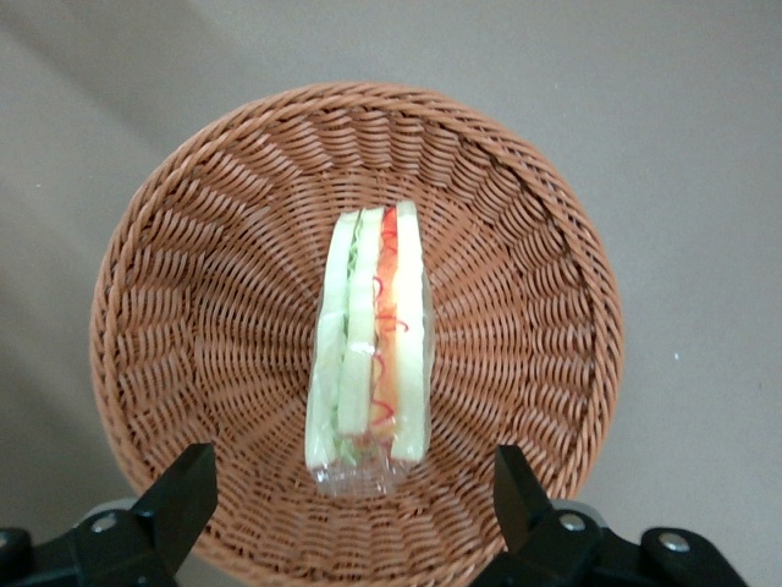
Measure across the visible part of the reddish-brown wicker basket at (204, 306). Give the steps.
Physical size ≈ 29.1 cm
Edges: (90, 330), (621, 339)
Size in pixels = √((621 - 90)² + (339 - 330)²) = 531 px
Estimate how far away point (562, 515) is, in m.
0.106
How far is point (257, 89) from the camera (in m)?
0.300
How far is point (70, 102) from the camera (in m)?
0.300
